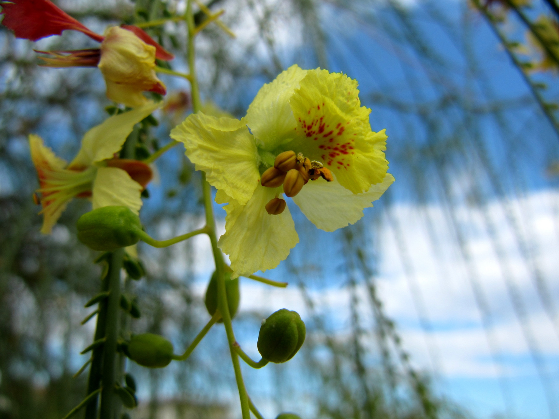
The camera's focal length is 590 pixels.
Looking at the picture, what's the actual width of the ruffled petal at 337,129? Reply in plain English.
Maybe 0.4 in.
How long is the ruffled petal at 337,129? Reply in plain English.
Around 0.6 in, longest side.
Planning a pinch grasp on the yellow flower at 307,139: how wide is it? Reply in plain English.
Approximately 0.9 in.
